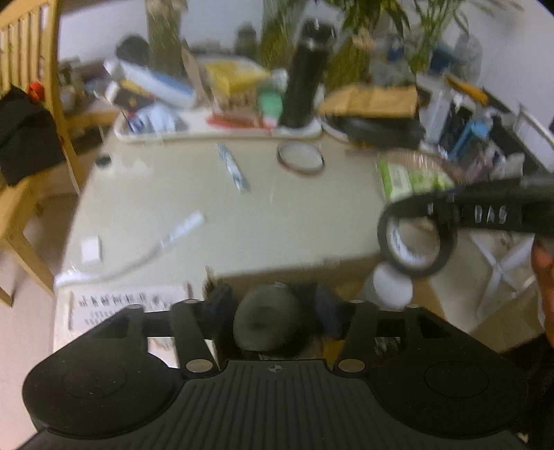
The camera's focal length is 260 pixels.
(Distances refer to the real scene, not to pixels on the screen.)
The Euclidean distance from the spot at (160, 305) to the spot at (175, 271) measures 47 mm.
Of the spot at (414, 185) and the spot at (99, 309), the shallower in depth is the spot at (99, 309).
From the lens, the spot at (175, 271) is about 287 mm away.
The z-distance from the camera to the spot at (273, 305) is 130 mm.
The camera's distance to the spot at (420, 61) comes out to 562 mm.
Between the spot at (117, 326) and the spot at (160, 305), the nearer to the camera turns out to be the spot at (117, 326).
